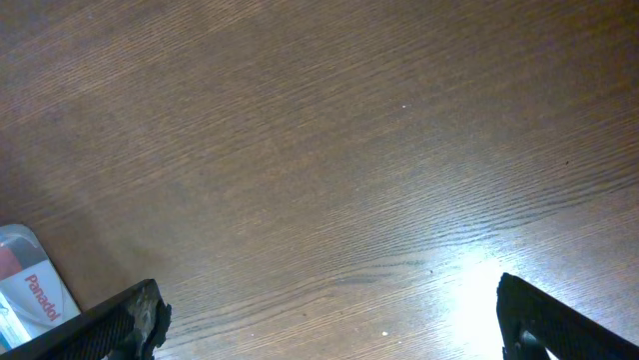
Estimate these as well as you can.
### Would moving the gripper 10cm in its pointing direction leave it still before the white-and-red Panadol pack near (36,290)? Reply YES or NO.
YES

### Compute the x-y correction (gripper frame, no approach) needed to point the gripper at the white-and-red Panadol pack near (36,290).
left by 26.0cm, down by 14.6cm

